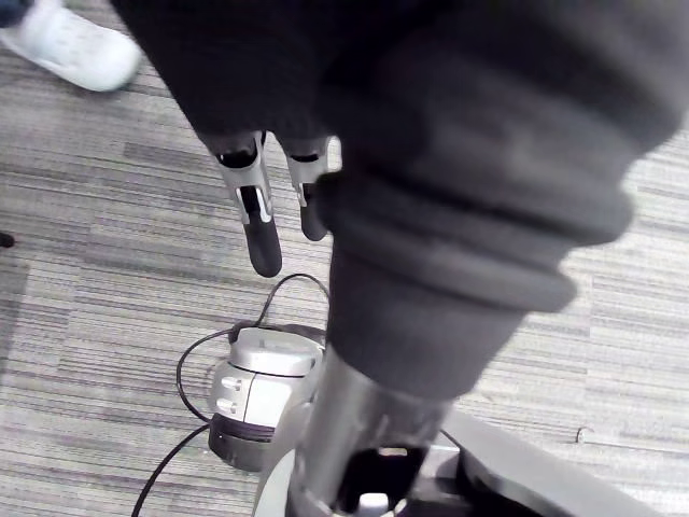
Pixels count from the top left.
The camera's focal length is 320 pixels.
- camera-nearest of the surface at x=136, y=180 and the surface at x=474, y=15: The surface at x=474, y=15.
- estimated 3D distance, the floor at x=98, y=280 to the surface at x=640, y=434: 40.5 in.
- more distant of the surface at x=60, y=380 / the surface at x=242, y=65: The surface at x=60, y=380.
